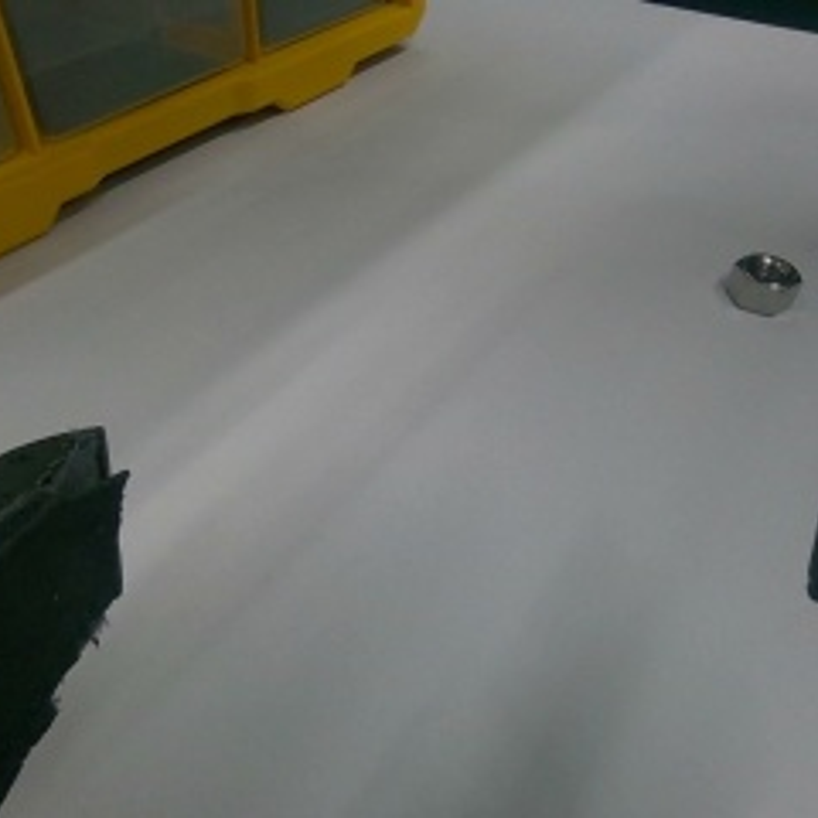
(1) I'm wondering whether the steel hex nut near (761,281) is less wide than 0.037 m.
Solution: yes
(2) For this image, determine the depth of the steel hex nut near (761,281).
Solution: ~25.8 cm
